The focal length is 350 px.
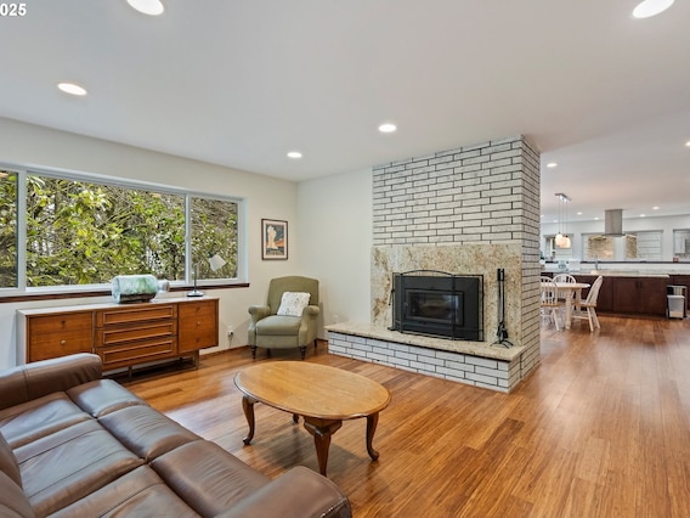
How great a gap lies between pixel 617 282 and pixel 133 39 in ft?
29.3

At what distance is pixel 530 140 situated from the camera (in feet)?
11.5

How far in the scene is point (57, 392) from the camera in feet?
6.99

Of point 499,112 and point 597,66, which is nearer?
point 597,66

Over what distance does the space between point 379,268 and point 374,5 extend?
3.18 metres

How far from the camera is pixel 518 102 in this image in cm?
267

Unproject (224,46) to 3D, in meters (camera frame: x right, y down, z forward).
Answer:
(-0.69, -1.22, 2.05)

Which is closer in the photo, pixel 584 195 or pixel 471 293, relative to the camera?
pixel 471 293

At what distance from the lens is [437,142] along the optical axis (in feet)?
12.0

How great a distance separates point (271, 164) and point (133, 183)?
157cm

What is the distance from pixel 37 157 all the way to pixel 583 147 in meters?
5.44

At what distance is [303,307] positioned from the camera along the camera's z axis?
4692 mm

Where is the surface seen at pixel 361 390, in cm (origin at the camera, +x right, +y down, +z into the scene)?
(10, 81, 214)

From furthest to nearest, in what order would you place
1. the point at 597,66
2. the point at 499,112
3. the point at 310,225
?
the point at 310,225 > the point at 499,112 > the point at 597,66

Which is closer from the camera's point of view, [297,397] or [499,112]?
[297,397]

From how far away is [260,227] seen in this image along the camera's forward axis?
5.14 m

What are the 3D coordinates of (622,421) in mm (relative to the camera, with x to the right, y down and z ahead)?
(2097, 1224, 2556)

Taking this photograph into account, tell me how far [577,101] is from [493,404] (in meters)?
2.52

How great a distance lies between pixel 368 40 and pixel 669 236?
10988mm

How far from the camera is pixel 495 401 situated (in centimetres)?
297

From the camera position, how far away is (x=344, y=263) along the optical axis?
5.04 metres

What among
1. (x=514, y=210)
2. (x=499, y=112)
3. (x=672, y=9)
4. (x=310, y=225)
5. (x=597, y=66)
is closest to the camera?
(x=672, y=9)

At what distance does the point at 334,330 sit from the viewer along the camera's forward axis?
14.8ft
